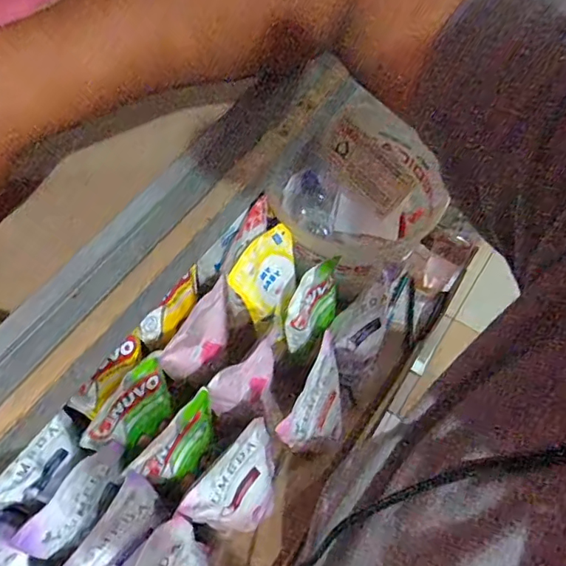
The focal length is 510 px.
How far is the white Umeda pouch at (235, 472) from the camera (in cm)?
62.6
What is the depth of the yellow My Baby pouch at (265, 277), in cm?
72.3
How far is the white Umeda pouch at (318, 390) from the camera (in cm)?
66.4
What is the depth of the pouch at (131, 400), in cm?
62.5
